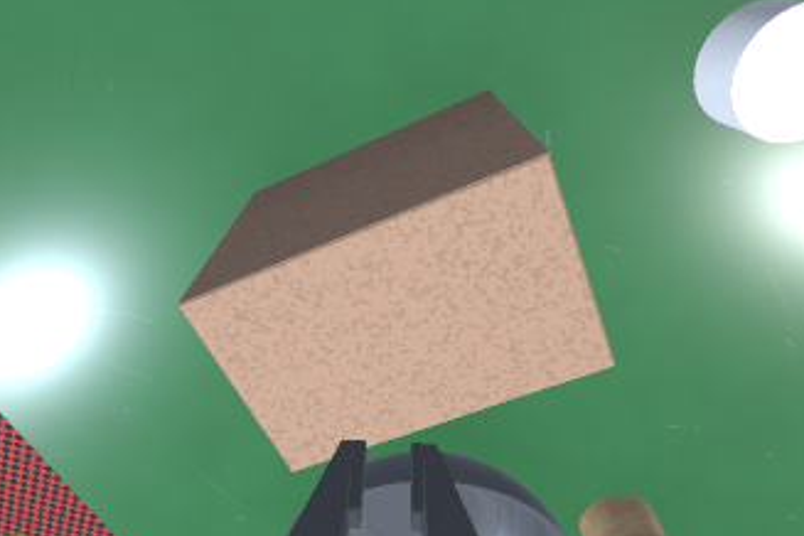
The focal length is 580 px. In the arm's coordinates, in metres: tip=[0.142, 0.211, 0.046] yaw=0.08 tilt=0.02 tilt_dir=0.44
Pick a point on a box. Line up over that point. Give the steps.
Box: pixel (402, 286)
Spot straight below the gripper: (390, 320)
Gap right in the image ≈ 0.003 m
Gap up in the image ≈ 0.010 m
Image right, in the arm's axes = (cos(yaw), sin(yaw)) = (cos(0.08), sin(0.08)) = (0.997, 0.080)
Image up, in the arm's axes = (-sin(yaw), cos(yaw)) = (-0.080, 0.997)
Move = gap right · image right + gap up · image up = 0.003 · (0.997, 0.080) + 0.010 · (-0.080, 0.997) = (0.002, 0.010) m
Goal = tip + move = (0.142, 0.211) + (0.002, 0.010) = (0.144, 0.221) m
Distance to move = √(0.002² + 0.010²) = 0.010 m
Already lined up (within 0.02 m)? 0.010 < 0.02, so yes
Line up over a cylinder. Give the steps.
Cylinder: pixel (785, 67)
Spot straight below the gripper: (390, 320)
Gap right in the image ≈ 0.128 m
Gap up in the image ≈ 0.060 m
Image right, in the arm's axes = (cos(yaw), sin(yaw)) = (cos(0.08), sin(0.08)) = (0.997, 0.080)
Image up, in the arm's axes = (-sin(yaw), cos(yaw)) = (-0.080, 0.997)
Move = gap right · image right + gap up · image up = 0.128 · (0.997, 0.080) + 0.060 · (-0.080, 0.997) = (0.123, 0.070) m
Goal = tip + move = (0.142, 0.211) + (0.123, 0.070) = (0.265, 0.281) m
Distance to move = √(0.123² + 0.070²) = 0.142 m
Already lined up (within 0.02 m)? 0.142 ≥ 0.02, so no
